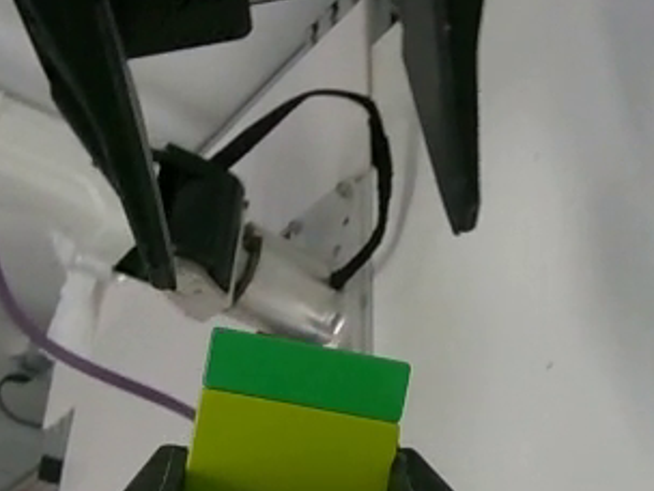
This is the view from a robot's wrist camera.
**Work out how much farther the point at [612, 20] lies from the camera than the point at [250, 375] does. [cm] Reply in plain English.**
The depth of the point at [612, 20] exceeds that of the point at [250, 375] by 37.7 cm.

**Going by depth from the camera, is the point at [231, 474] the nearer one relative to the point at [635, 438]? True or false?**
true

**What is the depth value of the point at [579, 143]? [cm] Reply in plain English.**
The depth at the point at [579, 143] is 48.5 cm.

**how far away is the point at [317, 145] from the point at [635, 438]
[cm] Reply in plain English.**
Measured in 3D, the distance from the point at [635, 438] to the point at [317, 145] is 42.0 cm.

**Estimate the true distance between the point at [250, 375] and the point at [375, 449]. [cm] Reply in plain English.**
Between the point at [250, 375] and the point at [375, 449], the distance is 2.2 cm.

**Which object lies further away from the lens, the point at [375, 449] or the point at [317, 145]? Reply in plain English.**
Between the point at [375, 449] and the point at [317, 145], the greater distance from the camera belongs to the point at [317, 145].

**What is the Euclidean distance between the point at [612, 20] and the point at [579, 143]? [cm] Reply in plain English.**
The point at [612, 20] and the point at [579, 143] sit about 7.8 cm from each other.

